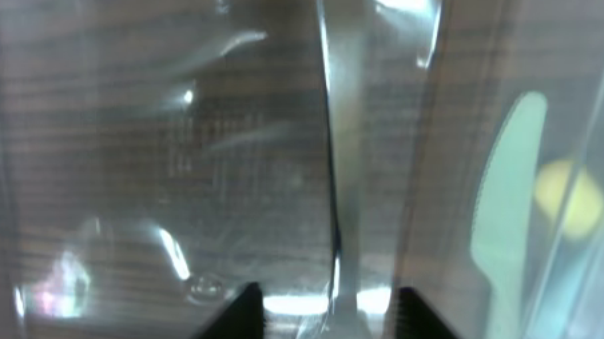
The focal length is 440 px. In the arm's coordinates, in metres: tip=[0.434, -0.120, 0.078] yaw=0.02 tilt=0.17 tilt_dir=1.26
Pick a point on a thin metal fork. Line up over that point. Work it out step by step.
Thin metal fork: at (333, 310)
Where the gripper would land: (317, 173)
Error right in the image ≈ 0.008 m
Error up in the image ≈ -0.066 m
Image right, in the arm's axes = (cos(yaw), sin(yaw)) = (cos(0.02), sin(0.02)) = (1.000, 0.020)
Image up, in the arm's axes = (-sin(yaw), cos(yaw)) = (-0.020, 1.000)
Move = error right × image right + error up × image up = 0.008 × (1.000, 0.020) + (-0.066) × (-0.020, 1.000) = (0.009, -0.066) m
New position = tip + move = (0.434, -0.120) + (0.009, -0.066) = (0.443, -0.186) m
Distance to move = √(0.009² + (-0.066)²) = 0.067 m
Lined up already (within 0.02 m)? 0.067 ≥ 0.02, so no
